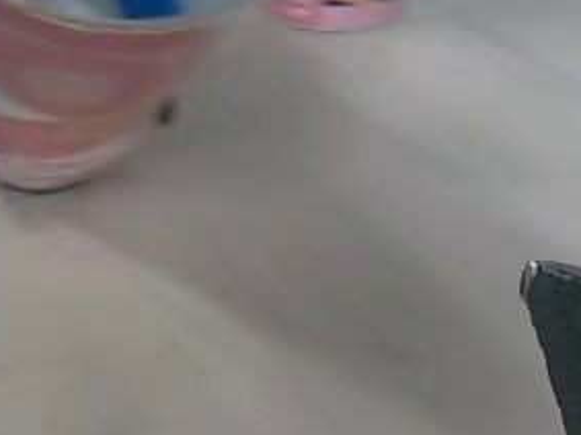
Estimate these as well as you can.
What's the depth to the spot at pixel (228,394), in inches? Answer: Estimated at 7.3 inches.
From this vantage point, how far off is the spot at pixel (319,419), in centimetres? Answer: 18.0 centimetres.
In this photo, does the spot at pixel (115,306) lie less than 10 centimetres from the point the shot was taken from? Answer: nope
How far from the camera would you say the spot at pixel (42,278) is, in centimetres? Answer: Roughly 21.1 centimetres from the viewpoint.
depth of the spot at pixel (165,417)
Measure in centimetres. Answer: Roughly 17.8 centimetres from the viewpoint.
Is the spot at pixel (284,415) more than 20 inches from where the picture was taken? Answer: nope
